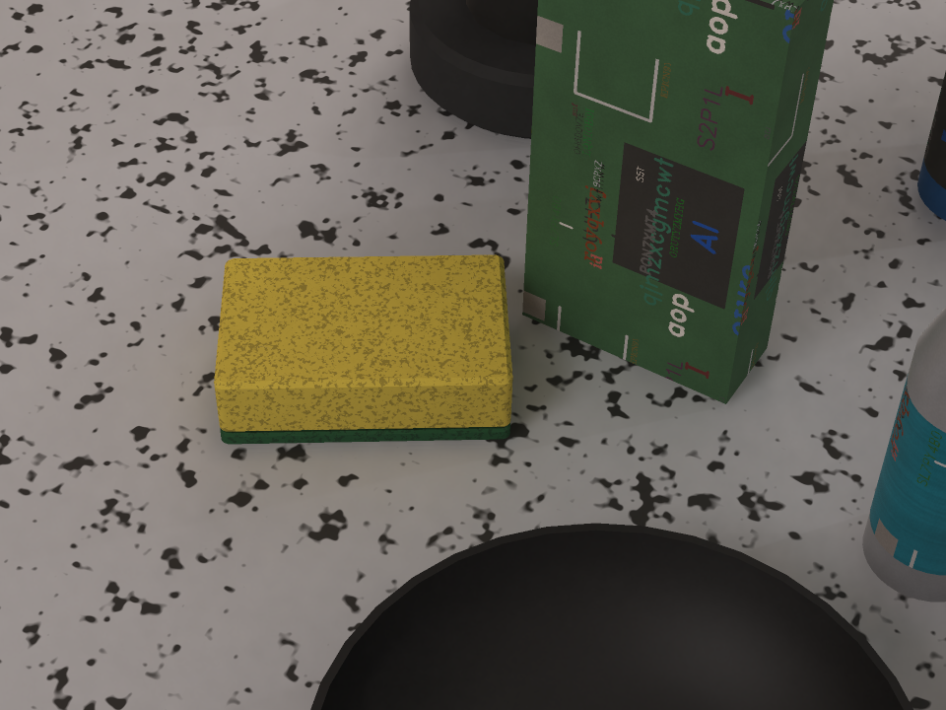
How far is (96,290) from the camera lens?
2.300 ft

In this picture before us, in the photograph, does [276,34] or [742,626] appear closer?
[742,626]

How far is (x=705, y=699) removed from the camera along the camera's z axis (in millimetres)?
556

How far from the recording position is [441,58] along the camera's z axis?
76.5 cm

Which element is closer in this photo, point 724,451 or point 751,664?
point 751,664

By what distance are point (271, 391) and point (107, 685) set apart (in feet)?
0.394

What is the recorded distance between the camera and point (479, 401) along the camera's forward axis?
0.631m

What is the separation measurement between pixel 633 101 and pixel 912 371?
0.133 metres

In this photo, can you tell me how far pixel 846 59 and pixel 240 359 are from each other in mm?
356

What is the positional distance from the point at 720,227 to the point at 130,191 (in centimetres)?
27.4

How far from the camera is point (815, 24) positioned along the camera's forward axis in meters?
0.561

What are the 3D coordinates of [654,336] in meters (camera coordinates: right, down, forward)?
(0.069, -0.007, 0.659)

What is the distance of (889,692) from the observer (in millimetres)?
520

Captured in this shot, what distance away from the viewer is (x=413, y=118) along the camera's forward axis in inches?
30.89

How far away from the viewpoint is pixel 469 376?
2.050ft

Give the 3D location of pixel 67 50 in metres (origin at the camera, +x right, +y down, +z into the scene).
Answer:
(-0.192, -0.144, 0.818)

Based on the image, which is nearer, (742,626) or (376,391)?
(742,626)
